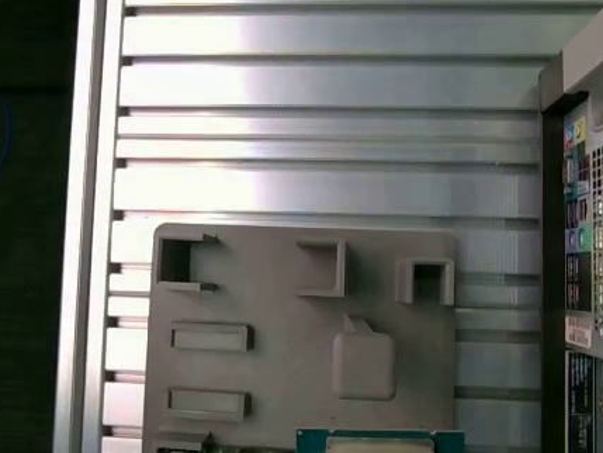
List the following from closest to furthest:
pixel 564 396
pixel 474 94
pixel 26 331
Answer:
pixel 564 396
pixel 474 94
pixel 26 331

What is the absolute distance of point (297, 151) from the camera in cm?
41.1

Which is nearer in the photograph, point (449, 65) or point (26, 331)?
point (449, 65)

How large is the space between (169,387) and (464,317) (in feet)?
0.70

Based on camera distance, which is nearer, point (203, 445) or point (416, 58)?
point (203, 445)

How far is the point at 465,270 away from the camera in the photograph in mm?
394

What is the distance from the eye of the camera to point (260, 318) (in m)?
0.39

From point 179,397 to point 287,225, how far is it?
0.14 metres

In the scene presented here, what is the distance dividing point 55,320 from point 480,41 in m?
1.12

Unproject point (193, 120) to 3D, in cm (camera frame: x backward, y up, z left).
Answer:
(-41.8, 8.0, 8.1)

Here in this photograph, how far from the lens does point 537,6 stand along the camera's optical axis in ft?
1.34

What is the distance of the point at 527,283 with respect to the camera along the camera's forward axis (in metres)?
0.39

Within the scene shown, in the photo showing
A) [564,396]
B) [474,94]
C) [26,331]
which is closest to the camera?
[564,396]

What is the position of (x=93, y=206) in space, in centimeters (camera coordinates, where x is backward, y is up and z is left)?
(-42.3, 1.6, 15.9)

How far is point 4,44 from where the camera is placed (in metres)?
1.31

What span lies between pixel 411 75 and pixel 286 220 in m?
0.14

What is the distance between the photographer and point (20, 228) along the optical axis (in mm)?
1257

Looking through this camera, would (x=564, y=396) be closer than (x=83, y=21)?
Yes

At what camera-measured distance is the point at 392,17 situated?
414 mm

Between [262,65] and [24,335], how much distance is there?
3.511 feet

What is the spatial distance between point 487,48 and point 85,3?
1.010ft

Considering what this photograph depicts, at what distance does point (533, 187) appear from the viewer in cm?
39.7

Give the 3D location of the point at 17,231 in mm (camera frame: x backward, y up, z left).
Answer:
(-1257, -11, 650)
